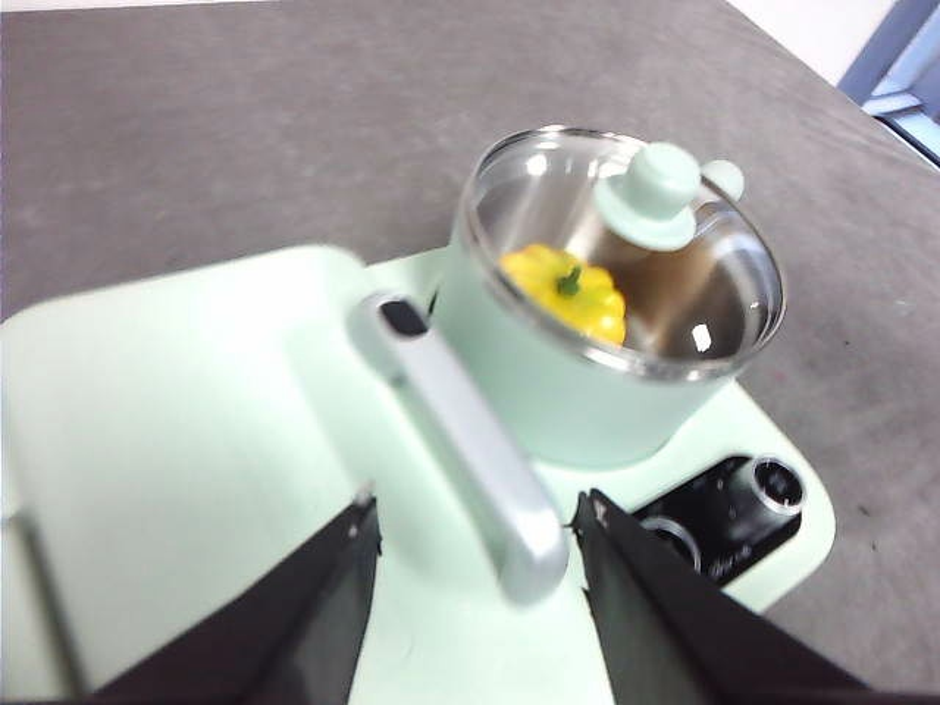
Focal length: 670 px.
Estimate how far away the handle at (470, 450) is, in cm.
26.2
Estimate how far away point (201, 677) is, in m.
0.070
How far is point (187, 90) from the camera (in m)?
0.514
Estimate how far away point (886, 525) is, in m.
0.441
